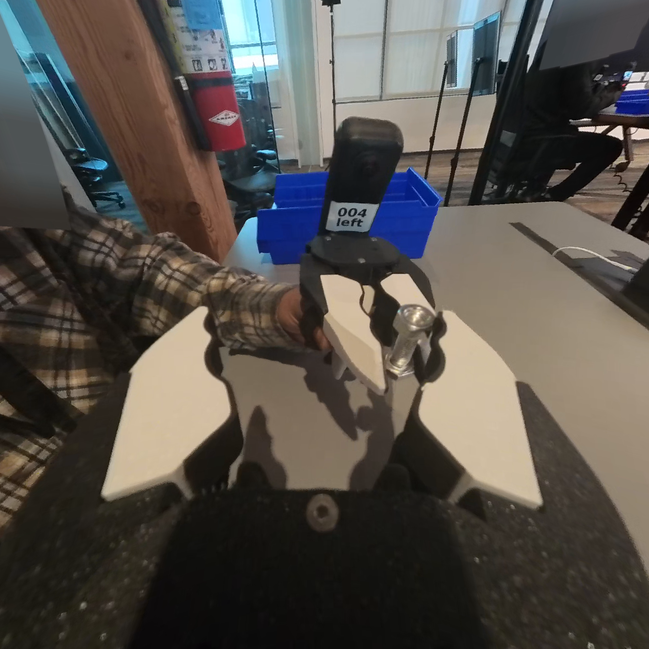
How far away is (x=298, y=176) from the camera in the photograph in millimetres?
578

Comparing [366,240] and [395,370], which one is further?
[366,240]

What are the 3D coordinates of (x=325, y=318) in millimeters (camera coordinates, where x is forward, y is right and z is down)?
(165, 1, -4)

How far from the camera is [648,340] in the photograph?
1.036 feet

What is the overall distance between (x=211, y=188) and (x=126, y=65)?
0.849ft

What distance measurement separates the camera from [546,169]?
75.51 inches

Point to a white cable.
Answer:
[594,254]

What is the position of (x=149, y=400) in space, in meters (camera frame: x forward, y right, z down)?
(0.075, -0.048, 0.021)

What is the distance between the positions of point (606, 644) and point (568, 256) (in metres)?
0.586

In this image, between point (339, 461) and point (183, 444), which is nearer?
point (183, 444)

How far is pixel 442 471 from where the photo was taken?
64 millimetres

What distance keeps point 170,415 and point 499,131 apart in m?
1.393

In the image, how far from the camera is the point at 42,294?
269 mm

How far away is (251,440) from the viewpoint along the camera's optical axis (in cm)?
25.1

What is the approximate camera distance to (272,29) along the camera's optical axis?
3457 millimetres

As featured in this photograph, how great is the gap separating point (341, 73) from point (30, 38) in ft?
11.566

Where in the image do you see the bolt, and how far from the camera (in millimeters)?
(408,339), 133 millimeters

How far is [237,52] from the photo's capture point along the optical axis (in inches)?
142.47

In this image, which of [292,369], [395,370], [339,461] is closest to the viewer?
[395,370]
